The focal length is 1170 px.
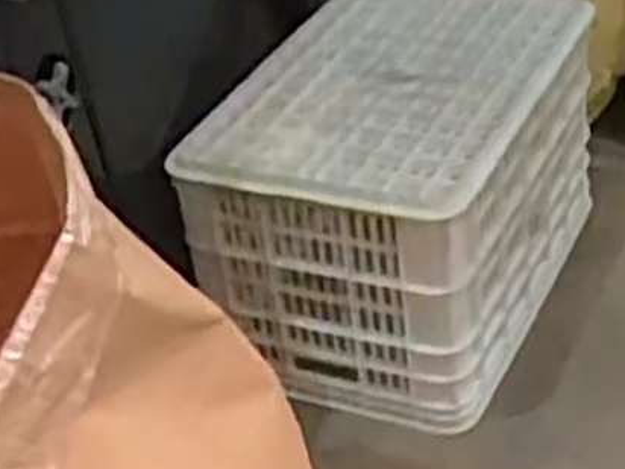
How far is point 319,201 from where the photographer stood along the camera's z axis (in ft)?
3.914

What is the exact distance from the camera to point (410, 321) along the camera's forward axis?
4.128ft

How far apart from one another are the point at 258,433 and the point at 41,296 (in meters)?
0.229

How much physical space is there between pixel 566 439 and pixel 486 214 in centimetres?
27.1

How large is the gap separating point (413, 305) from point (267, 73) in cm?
31.9

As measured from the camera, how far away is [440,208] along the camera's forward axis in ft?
3.825

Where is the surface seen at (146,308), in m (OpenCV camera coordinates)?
(-0.098, 0.044, 0.696)

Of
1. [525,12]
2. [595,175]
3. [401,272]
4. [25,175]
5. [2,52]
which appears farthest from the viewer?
[595,175]

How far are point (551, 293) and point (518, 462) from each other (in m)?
0.275

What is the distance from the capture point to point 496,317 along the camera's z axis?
1.332 metres

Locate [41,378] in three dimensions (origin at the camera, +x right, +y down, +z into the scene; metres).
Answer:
(-0.143, 0.077, 0.625)

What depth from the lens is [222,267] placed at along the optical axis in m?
1.315

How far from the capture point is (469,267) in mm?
1221

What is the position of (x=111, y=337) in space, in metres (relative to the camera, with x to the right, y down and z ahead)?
(-0.113, 0.058, 0.664)

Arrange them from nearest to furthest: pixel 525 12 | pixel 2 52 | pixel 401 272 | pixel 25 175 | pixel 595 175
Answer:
pixel 25 175
pixel 2 52
pixel 401 272
pixel 525 12
pixel 595 175

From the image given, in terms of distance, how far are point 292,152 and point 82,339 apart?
608mm

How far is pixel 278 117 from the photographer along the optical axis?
4.200 ft

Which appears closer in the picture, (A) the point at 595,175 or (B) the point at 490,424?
(B) the point at 490,424

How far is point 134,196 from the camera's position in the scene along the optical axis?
121.7cm

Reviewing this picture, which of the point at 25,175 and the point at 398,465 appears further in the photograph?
the point at 398,465

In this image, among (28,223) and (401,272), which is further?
(401,272)

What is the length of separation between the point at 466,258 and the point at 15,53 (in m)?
0.490

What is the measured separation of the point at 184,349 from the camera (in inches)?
28.84
